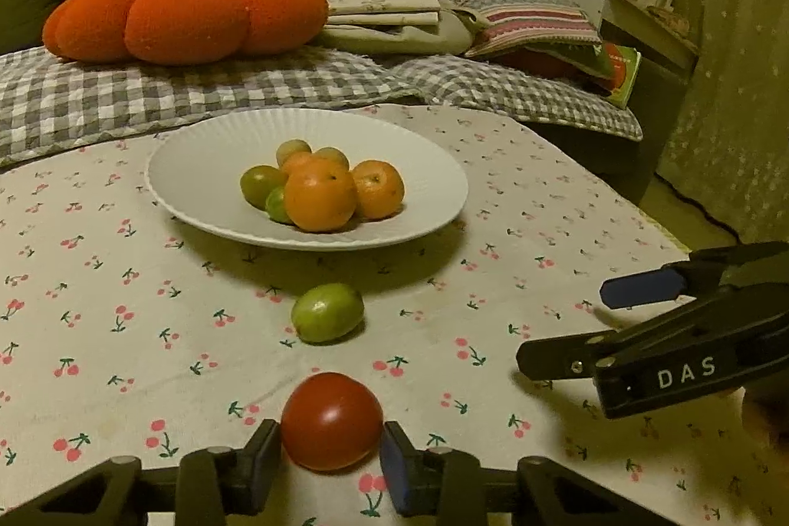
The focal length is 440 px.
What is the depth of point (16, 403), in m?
0.17
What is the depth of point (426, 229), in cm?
22.1
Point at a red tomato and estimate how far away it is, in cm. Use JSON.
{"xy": [331, 421], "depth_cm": 14.4}
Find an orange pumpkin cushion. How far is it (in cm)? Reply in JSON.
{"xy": [187, 20], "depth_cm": 33.5}
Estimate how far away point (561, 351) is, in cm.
17.1
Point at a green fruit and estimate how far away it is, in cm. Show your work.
Pixel: (328, 312)
Edge pixels: (293, 326), (363, 301)
Apparent size = √((363 − 293)² + (326 − 301)²) = 74 px
Physical size ≈ 3.5 cm
Distance = focal length × physical size ÷ apparent size = 440 × 3.5 ÷ 74 = 20.8 cm
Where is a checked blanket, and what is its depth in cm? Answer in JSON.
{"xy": [42, 102], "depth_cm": 32.5}
